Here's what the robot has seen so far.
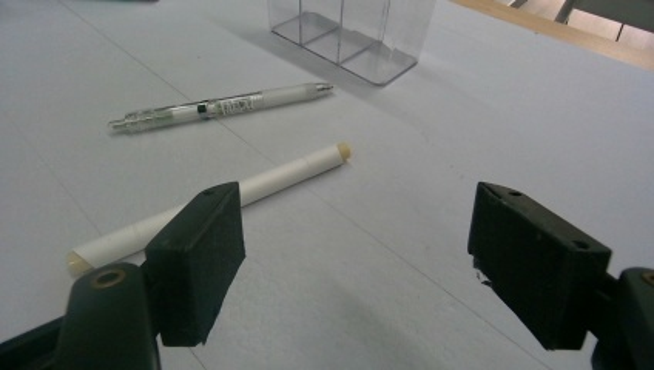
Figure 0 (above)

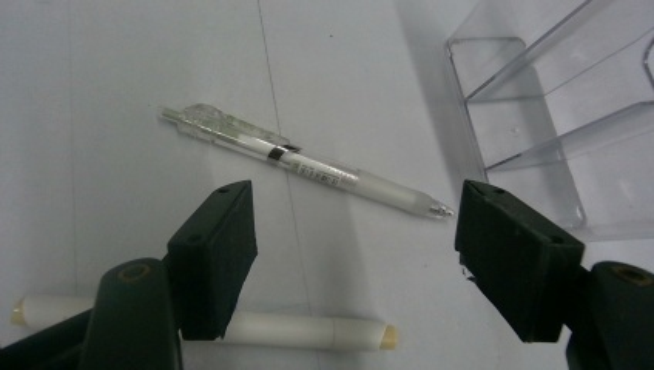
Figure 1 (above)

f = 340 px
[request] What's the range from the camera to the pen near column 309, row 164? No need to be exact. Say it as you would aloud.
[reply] sixteen centimetres
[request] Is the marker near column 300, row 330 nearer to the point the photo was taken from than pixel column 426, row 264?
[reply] yep
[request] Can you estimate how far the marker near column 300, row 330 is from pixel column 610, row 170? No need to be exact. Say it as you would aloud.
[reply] sixteen centimetres
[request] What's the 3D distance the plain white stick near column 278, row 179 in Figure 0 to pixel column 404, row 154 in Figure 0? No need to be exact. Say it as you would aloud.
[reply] eight centimetres
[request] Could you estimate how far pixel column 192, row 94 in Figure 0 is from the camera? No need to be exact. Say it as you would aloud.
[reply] twenty-four centimetres
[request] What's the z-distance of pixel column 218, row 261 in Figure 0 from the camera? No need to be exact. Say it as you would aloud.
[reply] eight centimetres
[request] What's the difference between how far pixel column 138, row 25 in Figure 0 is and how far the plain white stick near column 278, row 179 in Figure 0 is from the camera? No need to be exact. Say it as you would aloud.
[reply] twelve centimetres
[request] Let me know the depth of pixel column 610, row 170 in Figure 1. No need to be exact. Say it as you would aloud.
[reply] fifteen centimetres
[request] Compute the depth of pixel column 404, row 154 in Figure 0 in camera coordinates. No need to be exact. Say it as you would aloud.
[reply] twenty-one centimetres
